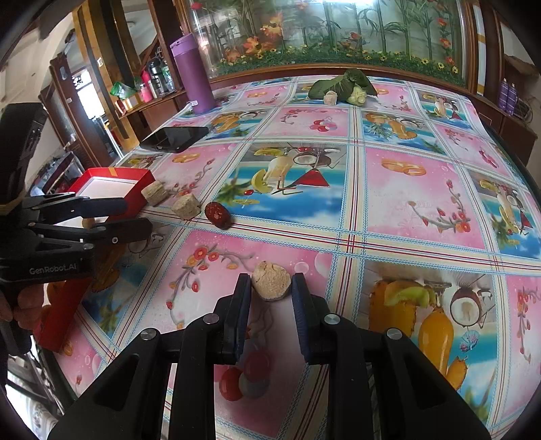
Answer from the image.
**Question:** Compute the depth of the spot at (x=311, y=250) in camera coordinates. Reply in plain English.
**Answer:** In camera coordinates, the spot at (x=311, y=250) has a depth of 14.4cm.

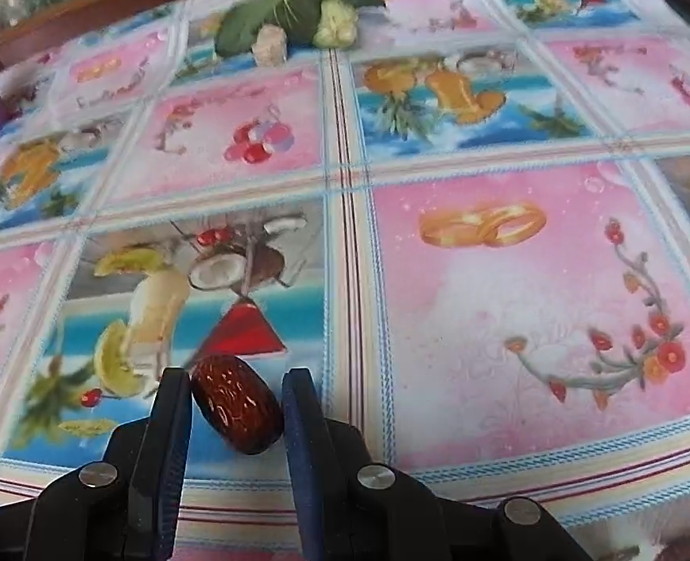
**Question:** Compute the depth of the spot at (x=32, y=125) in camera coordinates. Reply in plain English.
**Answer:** In camera coordinates, the spot at (x=32, y=125) has a depth of 36.3cm.

